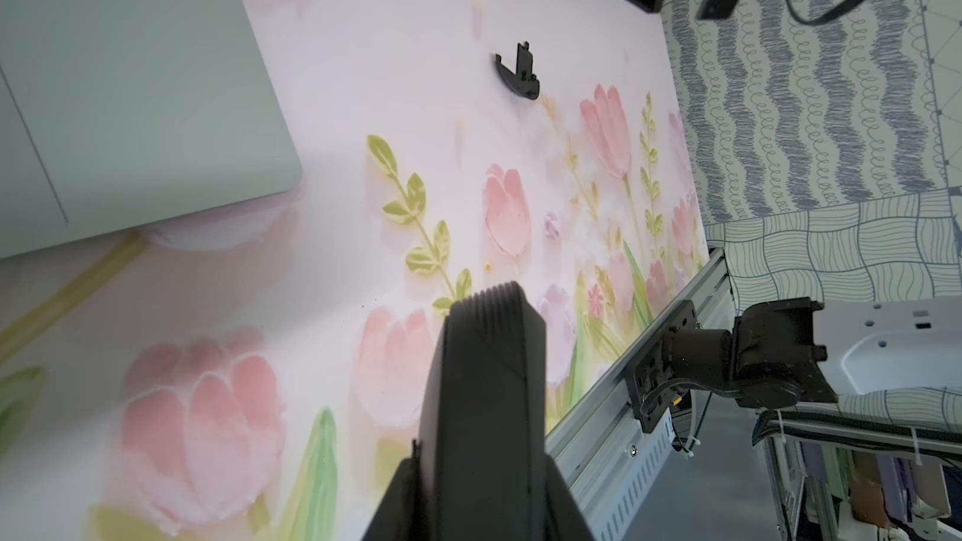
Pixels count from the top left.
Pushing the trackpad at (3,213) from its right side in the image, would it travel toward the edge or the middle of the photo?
the edge
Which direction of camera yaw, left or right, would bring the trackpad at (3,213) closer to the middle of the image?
left
